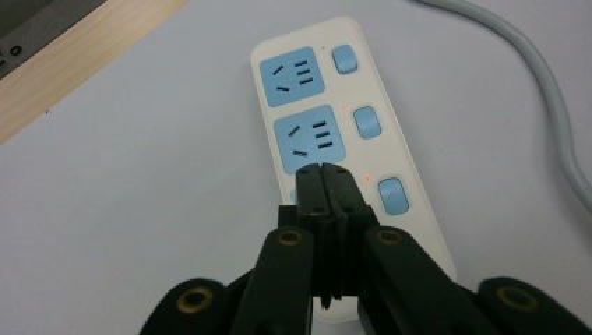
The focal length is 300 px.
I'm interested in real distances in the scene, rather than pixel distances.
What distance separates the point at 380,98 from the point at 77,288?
0.744 feet

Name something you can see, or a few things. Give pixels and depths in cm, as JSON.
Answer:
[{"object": "white power strip", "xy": [356, 154], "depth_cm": 16.1}, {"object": "switch", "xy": [394, 194], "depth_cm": 15.2}]

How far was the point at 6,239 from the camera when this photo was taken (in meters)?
0.220

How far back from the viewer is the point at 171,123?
0.733 ft

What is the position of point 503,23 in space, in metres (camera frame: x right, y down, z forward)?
(0.135, -0.095, 0.197)

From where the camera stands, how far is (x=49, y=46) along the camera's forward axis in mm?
303

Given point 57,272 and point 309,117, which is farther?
point 57,272

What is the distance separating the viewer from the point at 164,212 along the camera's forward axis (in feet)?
0.668

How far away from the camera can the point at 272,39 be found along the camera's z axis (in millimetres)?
192

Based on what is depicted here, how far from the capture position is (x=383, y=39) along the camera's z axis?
0.699 feet

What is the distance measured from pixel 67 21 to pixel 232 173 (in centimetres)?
157.5

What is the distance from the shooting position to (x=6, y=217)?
0.740ft

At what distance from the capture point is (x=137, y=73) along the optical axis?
0.799ft

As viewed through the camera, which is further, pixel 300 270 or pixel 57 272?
pixel 57 272

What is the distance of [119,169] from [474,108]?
24.5 cm

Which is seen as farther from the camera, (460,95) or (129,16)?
(129,16)

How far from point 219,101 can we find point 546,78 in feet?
0.697

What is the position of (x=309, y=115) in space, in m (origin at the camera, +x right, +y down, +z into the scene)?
(0.007, -0.030, 0.172)
